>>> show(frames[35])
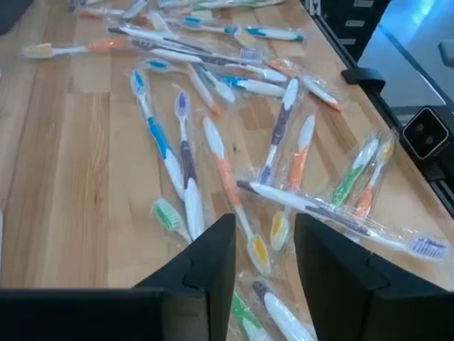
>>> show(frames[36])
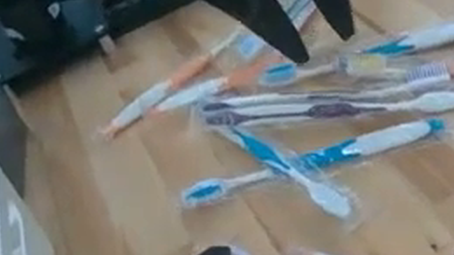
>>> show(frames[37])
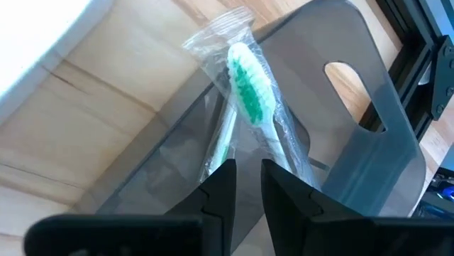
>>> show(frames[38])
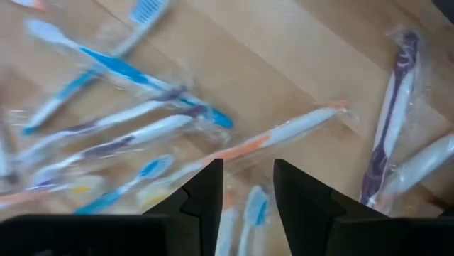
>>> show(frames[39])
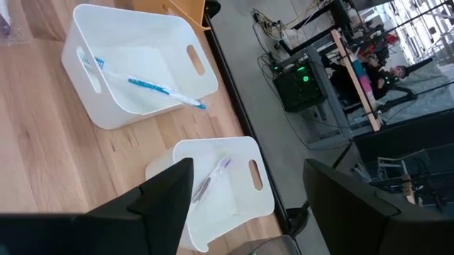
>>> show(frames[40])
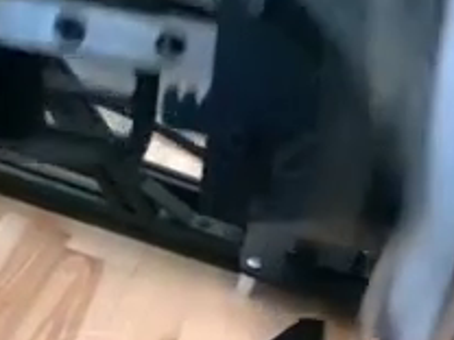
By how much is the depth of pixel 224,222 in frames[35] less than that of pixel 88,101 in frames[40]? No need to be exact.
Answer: 7 cm
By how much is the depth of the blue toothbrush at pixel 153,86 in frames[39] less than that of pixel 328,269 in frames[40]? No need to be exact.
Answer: 17 cm
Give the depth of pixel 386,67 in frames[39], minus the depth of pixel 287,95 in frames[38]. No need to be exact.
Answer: 283 cm
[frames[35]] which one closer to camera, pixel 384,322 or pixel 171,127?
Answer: Pixel 384,322
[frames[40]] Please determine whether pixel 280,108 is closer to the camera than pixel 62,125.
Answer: Yes
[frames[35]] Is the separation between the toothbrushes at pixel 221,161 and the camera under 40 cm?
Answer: Yes
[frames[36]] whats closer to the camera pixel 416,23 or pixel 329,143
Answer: Pixel 329,143
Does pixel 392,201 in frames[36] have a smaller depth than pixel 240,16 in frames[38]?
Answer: No
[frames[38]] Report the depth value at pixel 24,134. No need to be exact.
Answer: 22 cm
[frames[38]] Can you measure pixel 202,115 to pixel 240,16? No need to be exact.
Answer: 8 cm
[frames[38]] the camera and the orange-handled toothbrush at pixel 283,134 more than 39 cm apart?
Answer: No
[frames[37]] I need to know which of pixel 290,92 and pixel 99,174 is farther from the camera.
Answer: Pixel 290,92
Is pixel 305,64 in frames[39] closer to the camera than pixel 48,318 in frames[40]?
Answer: No
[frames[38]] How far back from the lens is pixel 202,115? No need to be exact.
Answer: 18 cm
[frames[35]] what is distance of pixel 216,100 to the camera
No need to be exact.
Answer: 35 cm
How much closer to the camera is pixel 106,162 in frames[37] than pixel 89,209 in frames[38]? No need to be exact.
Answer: 8 cm
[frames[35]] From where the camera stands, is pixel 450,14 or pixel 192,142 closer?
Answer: Pixel 192,142
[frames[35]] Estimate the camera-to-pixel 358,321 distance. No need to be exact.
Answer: 6 cm
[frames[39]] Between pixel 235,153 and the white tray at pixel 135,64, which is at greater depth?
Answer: Pixel 235,153
